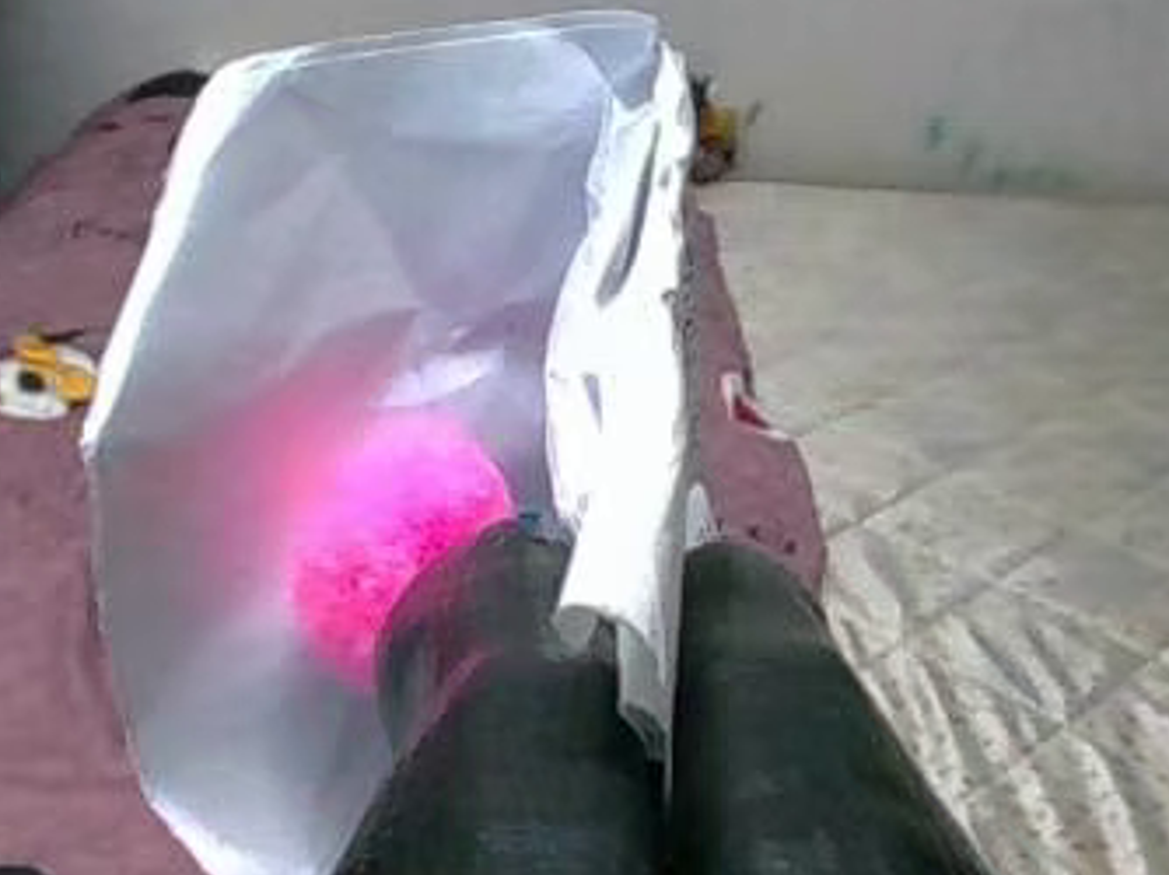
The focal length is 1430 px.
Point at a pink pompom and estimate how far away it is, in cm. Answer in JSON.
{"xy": [414, 491], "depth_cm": 12.5}
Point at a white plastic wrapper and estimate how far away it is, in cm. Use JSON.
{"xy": [428, 222], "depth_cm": 12.1}
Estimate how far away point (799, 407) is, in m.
0.993
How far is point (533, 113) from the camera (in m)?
0.116
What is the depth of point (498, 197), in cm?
11.7
